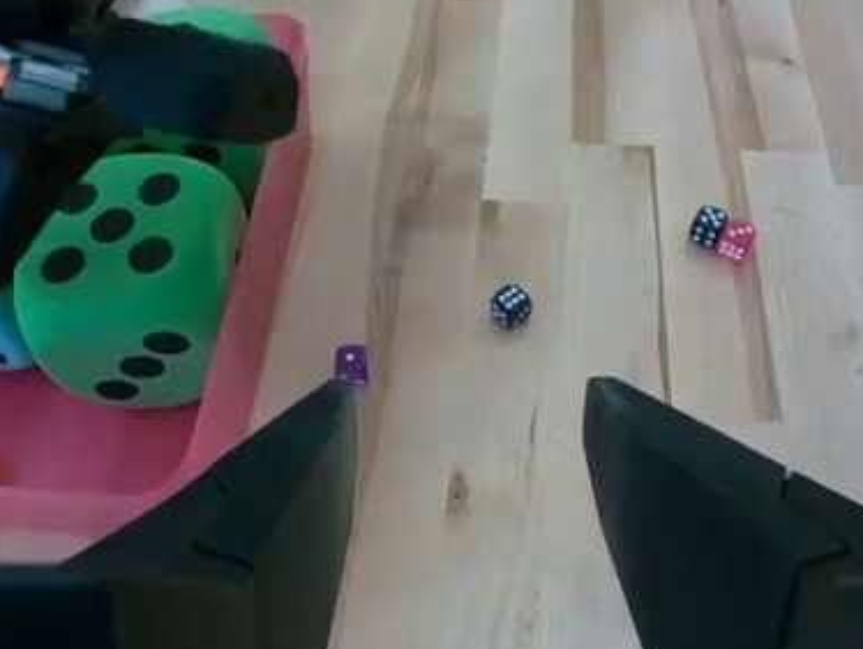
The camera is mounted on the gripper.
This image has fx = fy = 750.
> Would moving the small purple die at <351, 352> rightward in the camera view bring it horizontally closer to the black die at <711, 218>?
Yes
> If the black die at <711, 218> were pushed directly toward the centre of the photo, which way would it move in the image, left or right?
Left
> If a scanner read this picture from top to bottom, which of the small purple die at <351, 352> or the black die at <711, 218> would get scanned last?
The small purple die
